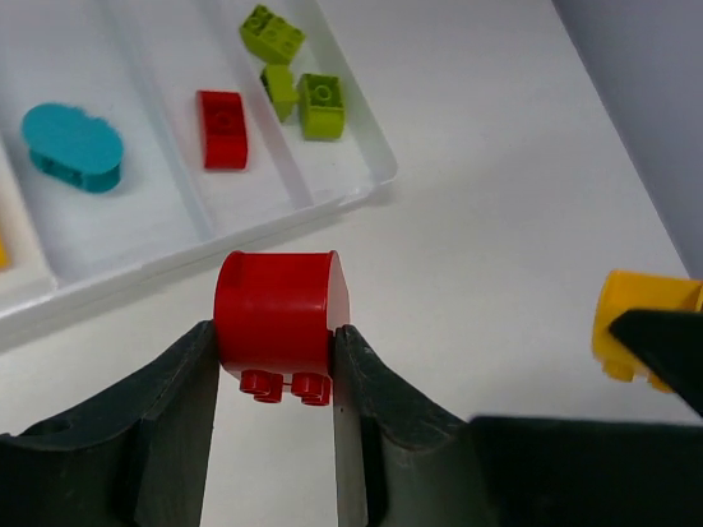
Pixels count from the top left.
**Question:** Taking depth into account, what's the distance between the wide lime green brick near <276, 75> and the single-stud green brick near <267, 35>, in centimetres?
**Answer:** 4.3 centimeters

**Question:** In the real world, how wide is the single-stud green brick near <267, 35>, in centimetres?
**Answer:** 4.6 centimeters

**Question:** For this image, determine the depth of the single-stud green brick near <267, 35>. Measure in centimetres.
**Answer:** 39.2 centimeters

